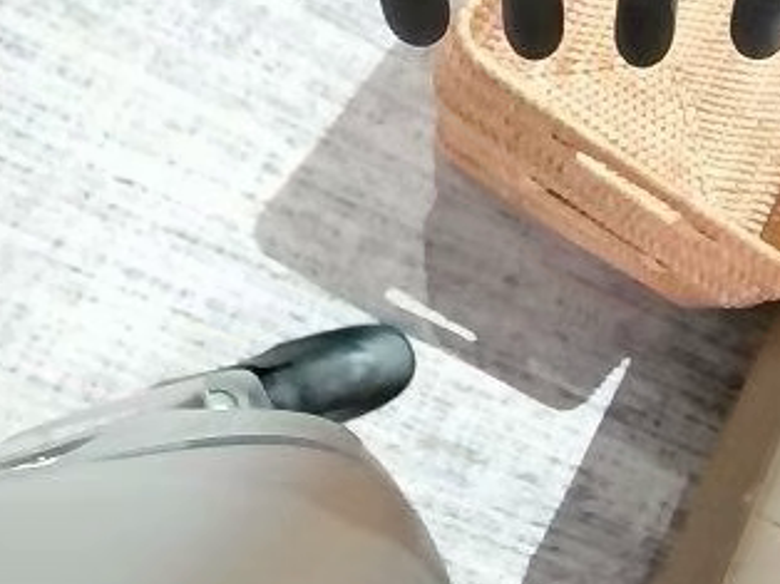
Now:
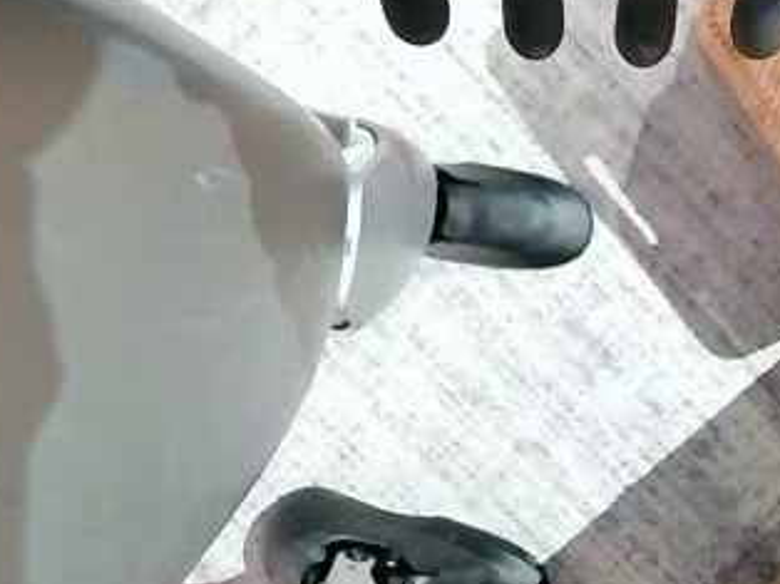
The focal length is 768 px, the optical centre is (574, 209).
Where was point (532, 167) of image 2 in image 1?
[339, 322]
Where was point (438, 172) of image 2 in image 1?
[250, 367]
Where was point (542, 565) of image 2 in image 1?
out of view
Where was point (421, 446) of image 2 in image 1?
out of view
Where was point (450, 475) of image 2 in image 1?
out of view
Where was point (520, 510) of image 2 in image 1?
out of view
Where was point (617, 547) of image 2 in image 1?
out of view
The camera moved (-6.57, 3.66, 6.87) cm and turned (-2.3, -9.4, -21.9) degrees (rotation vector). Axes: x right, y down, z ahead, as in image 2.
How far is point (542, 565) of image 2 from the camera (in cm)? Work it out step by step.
In image 1: out of view, so can't triangulate
Depth by eye: about 53.0 cm
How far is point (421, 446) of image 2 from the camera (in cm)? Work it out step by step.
In image 1: out of view, so can't triangulate
Depth by eye: about 52.2 cm
